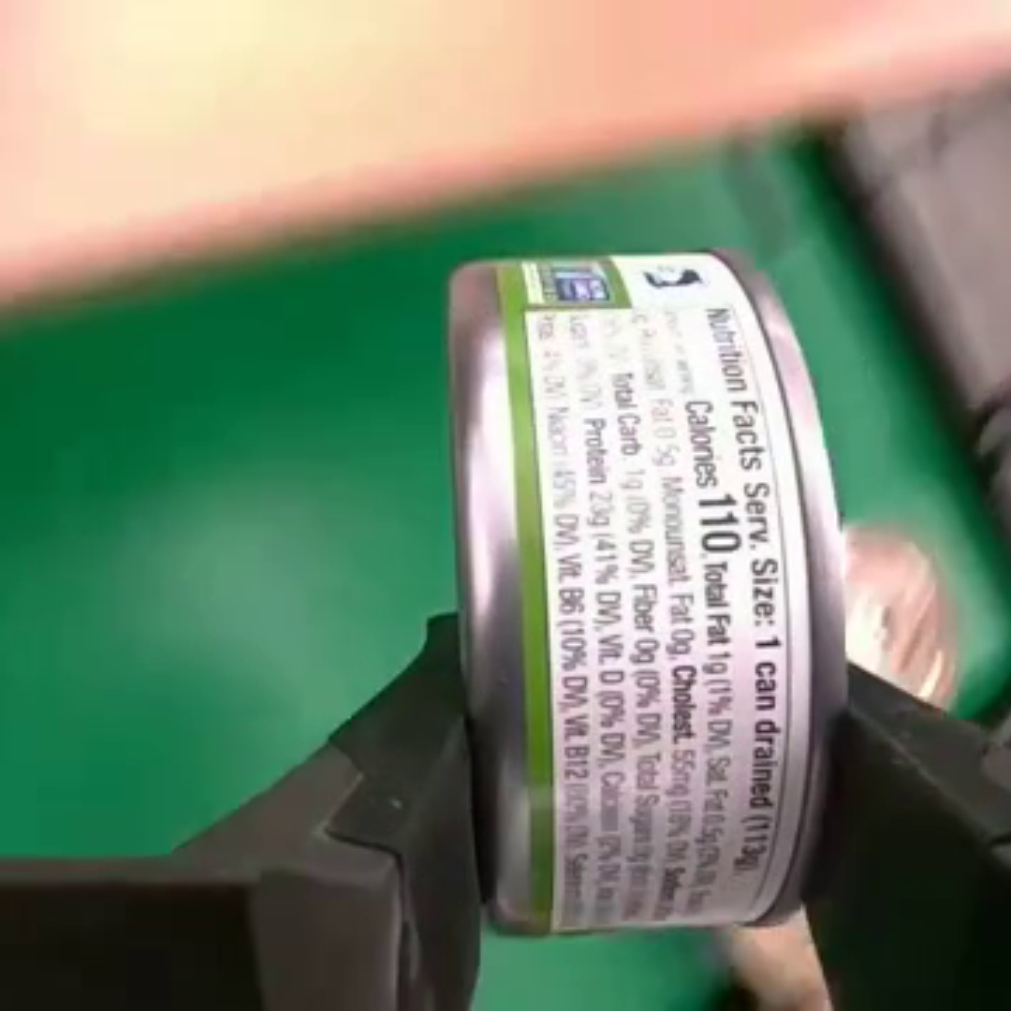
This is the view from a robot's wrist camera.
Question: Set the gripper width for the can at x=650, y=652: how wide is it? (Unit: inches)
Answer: Roughly 1.3 inches.

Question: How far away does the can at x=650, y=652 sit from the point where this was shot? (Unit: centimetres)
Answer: Roughly 7.8 centimetres.

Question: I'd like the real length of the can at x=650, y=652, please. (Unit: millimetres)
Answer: Roughly 68 millimetres.

